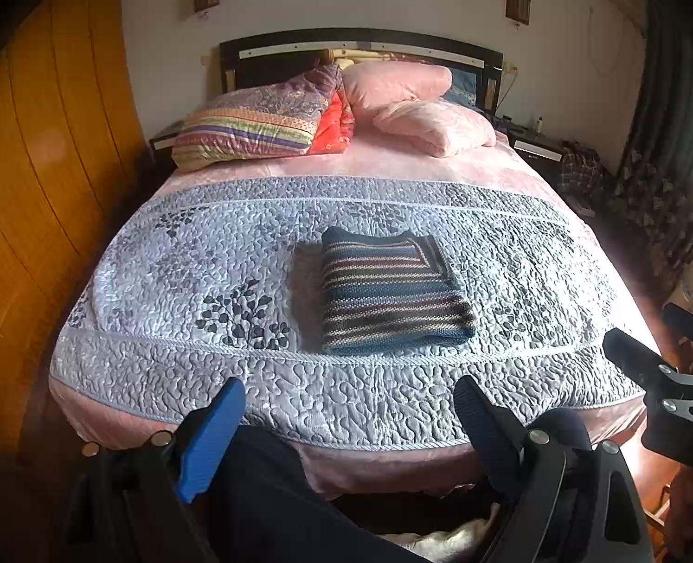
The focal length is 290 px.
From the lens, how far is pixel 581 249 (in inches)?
27.40

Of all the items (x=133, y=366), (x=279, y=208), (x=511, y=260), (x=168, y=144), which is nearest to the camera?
(x=133, y=366)

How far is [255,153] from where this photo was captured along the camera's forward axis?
91.1 cm

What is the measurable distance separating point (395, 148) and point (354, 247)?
73.2 cm

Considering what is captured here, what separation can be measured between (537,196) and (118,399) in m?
1.41

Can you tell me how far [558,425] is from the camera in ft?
1.07

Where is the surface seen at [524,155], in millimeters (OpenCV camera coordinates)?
(1235, -904, 1556)

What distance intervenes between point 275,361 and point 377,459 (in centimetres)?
23.4

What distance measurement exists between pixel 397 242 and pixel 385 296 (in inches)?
6.32

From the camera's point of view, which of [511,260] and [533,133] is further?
[533,133]

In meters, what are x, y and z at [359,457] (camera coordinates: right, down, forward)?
(0.019, 0.258, 0.360)

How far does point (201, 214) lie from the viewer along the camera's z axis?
29.50 inches

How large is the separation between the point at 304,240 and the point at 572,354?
66.6 cm

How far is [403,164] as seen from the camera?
38.48 inches

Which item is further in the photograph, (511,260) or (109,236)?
(109,236)

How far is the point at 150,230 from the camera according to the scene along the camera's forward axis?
2.376 ft

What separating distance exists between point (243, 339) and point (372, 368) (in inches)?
9.35

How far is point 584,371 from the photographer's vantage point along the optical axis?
15.78 inches

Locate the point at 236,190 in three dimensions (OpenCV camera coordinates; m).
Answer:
(-0.351, -0.295, 0.834)

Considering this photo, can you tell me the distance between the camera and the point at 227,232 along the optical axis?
0.69m

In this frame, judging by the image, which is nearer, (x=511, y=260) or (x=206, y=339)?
(x=206, y=339)

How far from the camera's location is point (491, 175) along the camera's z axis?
0.98m

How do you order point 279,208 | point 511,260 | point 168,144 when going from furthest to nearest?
point 168,144 → point 279,208 → point 511,260
